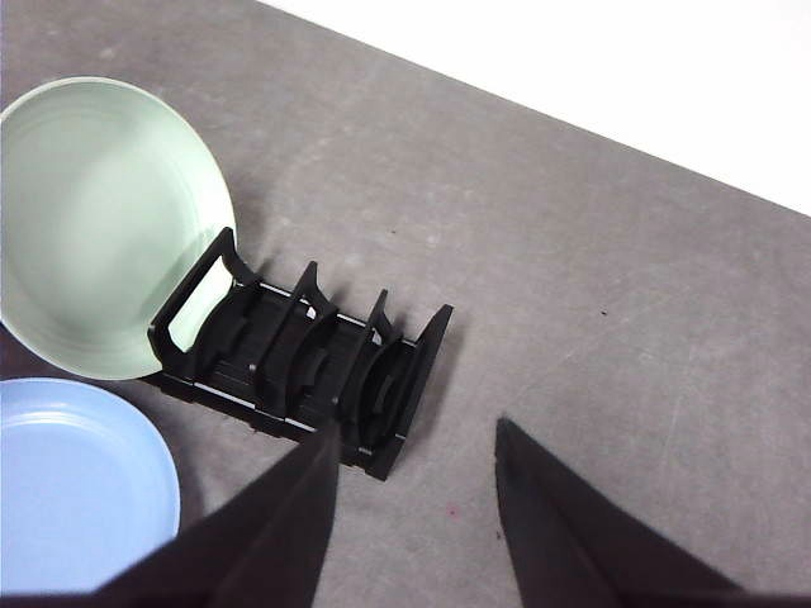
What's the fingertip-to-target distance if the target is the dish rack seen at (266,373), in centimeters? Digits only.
33.1
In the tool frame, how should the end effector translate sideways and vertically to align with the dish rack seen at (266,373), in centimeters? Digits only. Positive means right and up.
-11.3, -13.5
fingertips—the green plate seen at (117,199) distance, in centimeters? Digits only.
36.8
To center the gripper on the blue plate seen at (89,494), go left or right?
left
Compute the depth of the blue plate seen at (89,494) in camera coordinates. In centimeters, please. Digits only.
37.3
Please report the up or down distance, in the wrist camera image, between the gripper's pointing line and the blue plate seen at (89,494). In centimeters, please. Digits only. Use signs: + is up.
-18.0
